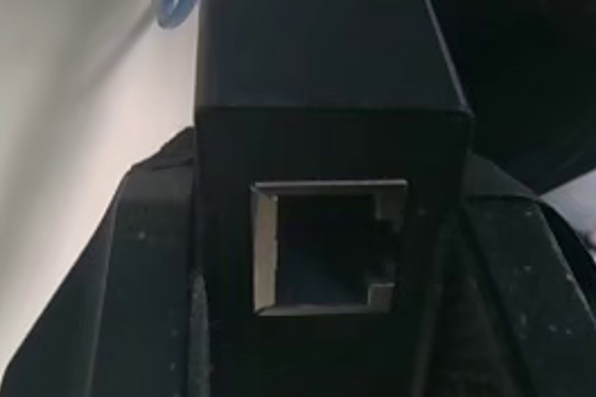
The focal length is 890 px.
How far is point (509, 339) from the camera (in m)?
0.063
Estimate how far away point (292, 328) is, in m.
0.077
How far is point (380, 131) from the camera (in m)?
0.070
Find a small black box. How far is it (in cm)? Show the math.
Position in the image: (330, 118)
Edge pixels: (197, 203), (457, 203)
Apparent size = 457 - 197 = 260 px
True size ≈ 2.1 cm
Depth = focal length * true size / apparent size = 890 * 2.1 / 260 = 7.2 cm
